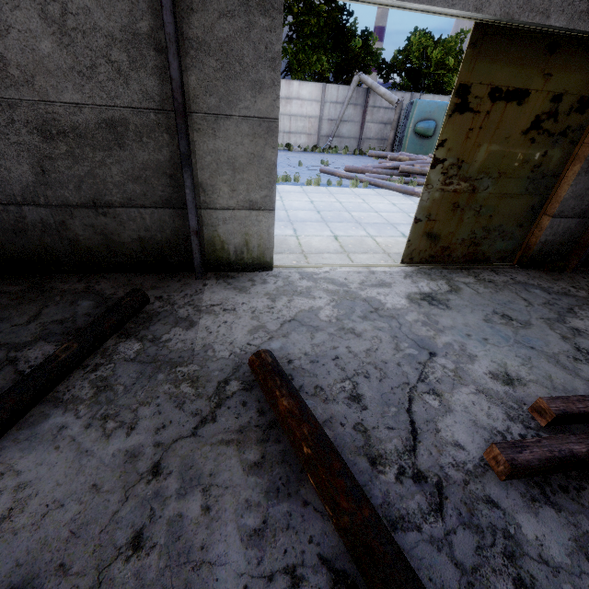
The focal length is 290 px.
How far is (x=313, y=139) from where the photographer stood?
65.0 feet

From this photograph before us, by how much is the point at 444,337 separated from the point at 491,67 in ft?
13.7

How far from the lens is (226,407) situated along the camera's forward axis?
314 cm

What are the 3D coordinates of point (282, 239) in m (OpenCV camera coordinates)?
(-0.28, -1.33, 7.17)

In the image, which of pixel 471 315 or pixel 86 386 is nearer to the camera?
pixel 86 386

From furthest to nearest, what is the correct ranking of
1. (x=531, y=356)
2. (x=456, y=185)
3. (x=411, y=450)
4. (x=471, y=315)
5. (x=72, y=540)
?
(x=456, y=185)
(x=471, y=315)
(x=531, y=356)
(x=411, y=450)
(x=72, y=540)

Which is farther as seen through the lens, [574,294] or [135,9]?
[574,294]

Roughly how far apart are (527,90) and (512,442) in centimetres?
535

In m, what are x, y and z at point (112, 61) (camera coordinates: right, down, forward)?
(-2.23, -2.86, 3.62)

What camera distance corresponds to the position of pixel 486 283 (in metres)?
5.88

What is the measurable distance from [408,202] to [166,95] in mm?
9102

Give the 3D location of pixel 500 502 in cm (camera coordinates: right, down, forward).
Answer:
(180, 181, 257)

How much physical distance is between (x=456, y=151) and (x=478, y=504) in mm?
5160

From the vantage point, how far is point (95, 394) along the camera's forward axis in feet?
10.3

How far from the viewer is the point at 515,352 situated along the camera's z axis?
13.9 ft

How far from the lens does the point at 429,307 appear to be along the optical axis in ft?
16.4

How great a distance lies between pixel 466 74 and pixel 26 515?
7.21 metres

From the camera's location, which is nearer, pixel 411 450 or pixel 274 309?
pixel 411 450

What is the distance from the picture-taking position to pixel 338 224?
8.38 meters

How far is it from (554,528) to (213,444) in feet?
9.80

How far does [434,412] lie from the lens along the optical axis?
3283 millimetres

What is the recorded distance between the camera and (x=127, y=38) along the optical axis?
352cm

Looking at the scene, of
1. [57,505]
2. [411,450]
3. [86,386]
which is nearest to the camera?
[57,505]
